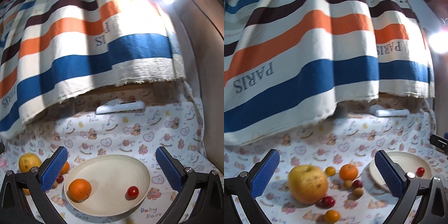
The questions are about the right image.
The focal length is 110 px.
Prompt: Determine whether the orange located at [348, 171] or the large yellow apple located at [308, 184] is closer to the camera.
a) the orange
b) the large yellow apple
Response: b) the large yellow apple

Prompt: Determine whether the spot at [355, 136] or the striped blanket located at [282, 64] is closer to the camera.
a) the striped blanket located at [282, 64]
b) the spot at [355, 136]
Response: a) the striped blanket located at [282, 64]

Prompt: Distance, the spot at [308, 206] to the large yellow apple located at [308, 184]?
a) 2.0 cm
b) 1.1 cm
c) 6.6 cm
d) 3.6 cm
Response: c) 6.6 cm

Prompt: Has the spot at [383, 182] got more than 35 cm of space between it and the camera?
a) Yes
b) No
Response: b) No

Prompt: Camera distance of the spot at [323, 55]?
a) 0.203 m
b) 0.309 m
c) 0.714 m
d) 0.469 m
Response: a) 0.203 m

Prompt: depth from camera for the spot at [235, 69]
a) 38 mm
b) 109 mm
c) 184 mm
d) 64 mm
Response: c) 184 mm

